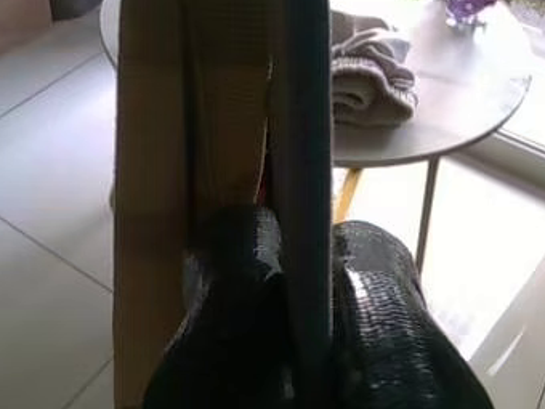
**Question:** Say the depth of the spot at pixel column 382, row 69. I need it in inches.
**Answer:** 28.9 inches

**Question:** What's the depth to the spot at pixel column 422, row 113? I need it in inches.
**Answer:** 30.2 inches

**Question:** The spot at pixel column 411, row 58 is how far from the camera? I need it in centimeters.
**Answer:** 84.7 centimeters

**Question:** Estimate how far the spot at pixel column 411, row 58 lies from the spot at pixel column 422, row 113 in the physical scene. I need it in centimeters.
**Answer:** 11.5 centimeters

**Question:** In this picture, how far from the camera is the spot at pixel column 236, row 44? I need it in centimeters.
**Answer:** 11.5 centimeters

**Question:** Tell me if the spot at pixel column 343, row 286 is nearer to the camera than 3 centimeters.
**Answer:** Nope

